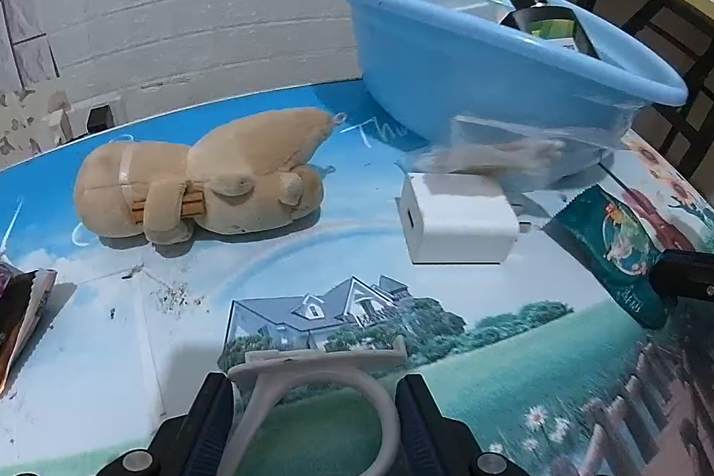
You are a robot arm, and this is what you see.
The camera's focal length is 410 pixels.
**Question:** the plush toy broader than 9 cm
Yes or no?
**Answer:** No.

